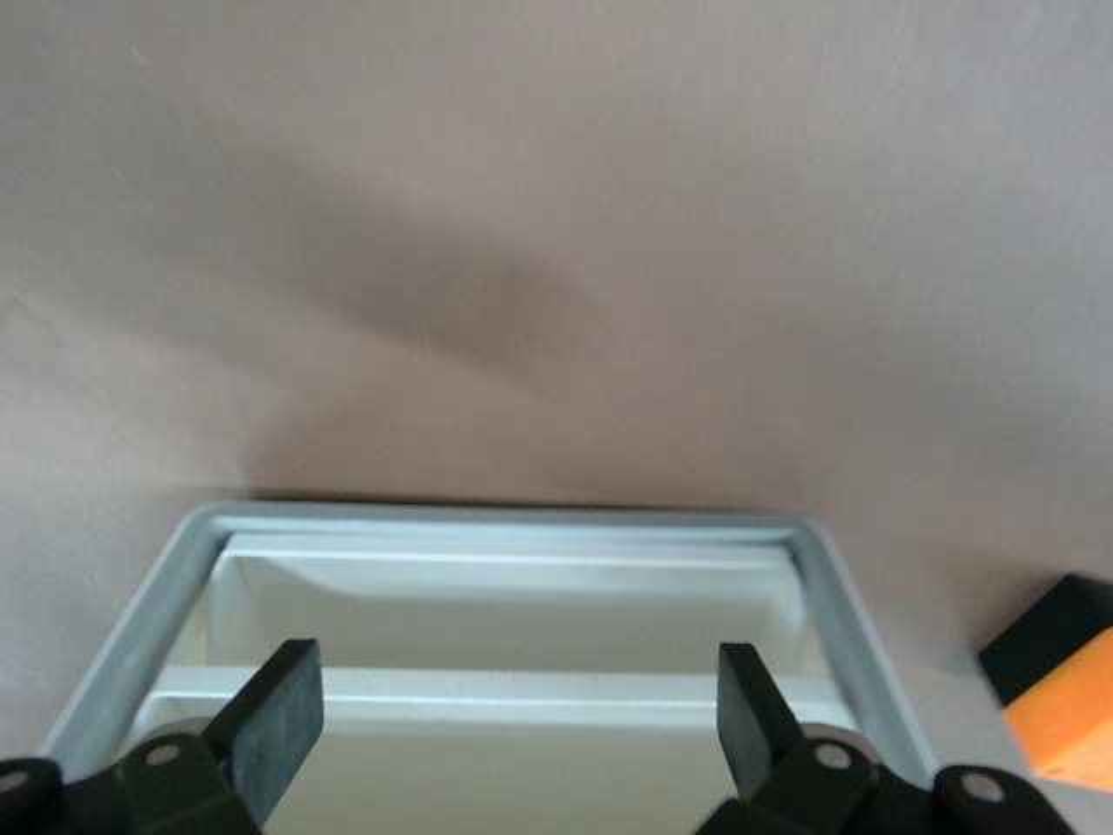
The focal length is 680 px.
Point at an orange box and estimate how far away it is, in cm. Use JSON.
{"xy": [1065, 710], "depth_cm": 31.5}
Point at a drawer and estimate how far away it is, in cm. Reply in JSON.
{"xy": [505, 521], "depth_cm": 29.9}
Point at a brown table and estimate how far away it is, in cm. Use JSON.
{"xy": [557, 228], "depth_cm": 23.5}
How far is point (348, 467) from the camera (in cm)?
30.1
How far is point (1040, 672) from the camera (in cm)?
33.0
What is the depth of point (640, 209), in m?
0.230
